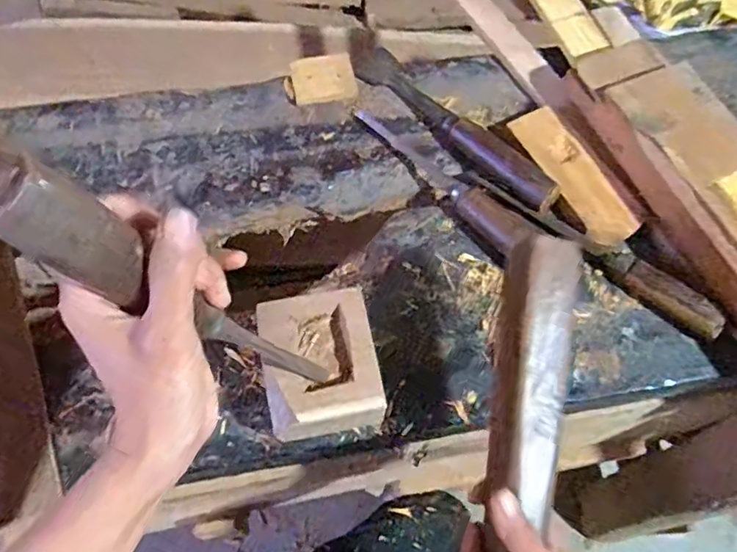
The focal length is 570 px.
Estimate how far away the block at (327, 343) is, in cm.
45.8
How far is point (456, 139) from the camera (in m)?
0.569
